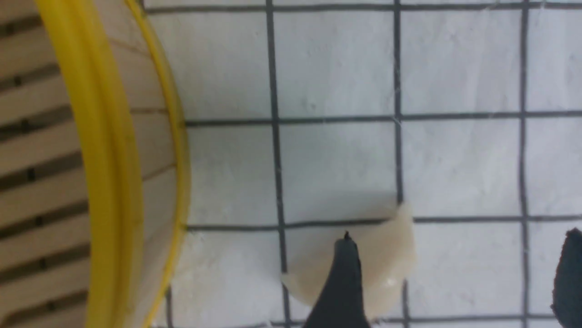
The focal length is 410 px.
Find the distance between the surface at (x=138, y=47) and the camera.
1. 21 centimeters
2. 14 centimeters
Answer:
2
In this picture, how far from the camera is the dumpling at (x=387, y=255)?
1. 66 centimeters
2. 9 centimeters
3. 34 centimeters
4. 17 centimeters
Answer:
4
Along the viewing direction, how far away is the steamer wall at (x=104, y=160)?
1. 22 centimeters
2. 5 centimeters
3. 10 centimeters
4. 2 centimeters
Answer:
3
